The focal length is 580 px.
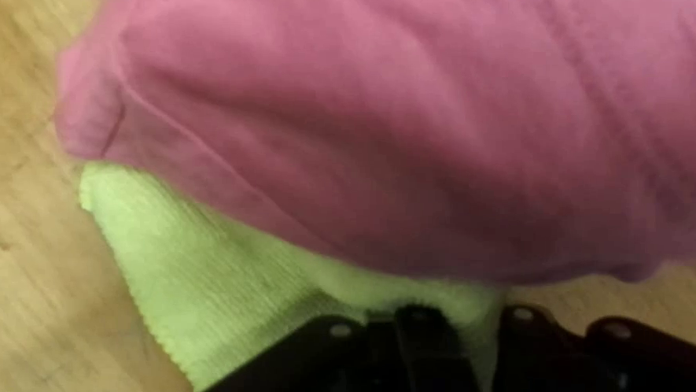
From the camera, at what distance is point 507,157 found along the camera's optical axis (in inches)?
5.16

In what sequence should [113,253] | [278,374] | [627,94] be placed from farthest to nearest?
1. [113,253]
2. [627,94]
3. [278,374]

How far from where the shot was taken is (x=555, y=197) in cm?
13.3

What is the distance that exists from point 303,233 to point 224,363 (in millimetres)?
41

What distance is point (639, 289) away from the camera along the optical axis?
0.186 metres

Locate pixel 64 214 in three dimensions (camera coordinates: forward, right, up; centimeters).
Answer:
(16.6, -8.3, -0.5)

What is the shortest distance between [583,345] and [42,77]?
157mm

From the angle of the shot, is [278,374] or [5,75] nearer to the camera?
[278,374]

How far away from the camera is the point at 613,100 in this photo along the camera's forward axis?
127 millimetres

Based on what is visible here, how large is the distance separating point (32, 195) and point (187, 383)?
0.072 m

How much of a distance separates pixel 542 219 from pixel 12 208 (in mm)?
145

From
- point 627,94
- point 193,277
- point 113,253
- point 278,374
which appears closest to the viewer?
point 278,374

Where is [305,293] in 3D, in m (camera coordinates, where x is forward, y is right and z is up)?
(0.148, -0.011, -0.025)

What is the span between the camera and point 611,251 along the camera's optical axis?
5.50 inches

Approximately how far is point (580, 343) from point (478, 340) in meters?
0.024

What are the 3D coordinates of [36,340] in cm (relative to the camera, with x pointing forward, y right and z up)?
(16.7, -9.2, -4.3)

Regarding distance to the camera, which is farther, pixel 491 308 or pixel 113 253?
pixel 113 253

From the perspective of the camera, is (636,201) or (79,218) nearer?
(636,201)

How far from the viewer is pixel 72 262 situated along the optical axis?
6.58 inches

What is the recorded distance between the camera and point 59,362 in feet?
0.550

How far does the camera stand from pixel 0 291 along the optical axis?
16.5 centimetres

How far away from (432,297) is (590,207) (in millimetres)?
42

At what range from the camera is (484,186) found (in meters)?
0.133
